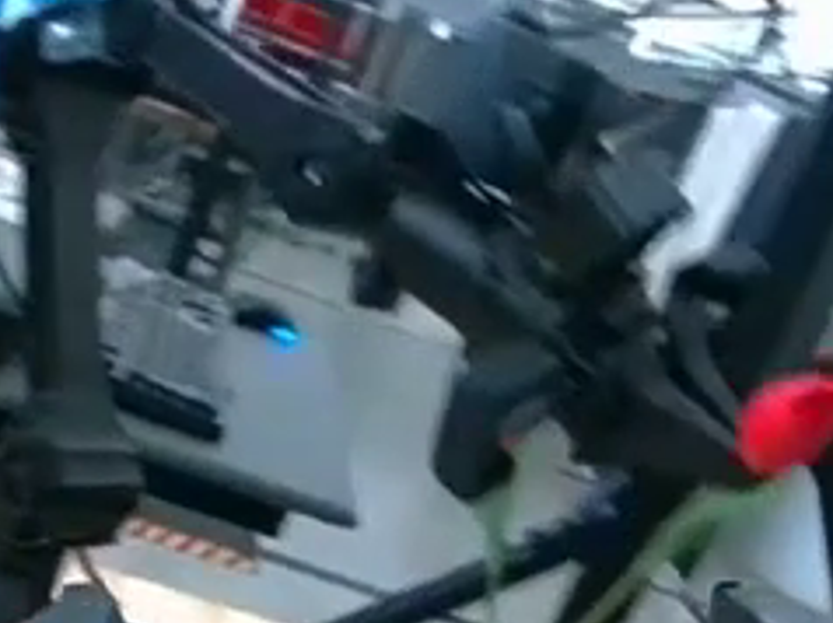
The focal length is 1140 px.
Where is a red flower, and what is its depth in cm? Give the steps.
Position in the image: (792, 411)
Edge pixels: (794, 376), (794, 467)
Span in the image = 467 − 376 = 91 px
True span ≈ 3.5 cm
Distance from the camera = focal length × true span / span in the image = 1140 × 3.5 / 91 = 43.8 cm
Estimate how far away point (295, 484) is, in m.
1.046
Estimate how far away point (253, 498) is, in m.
1.029
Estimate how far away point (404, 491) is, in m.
3.798
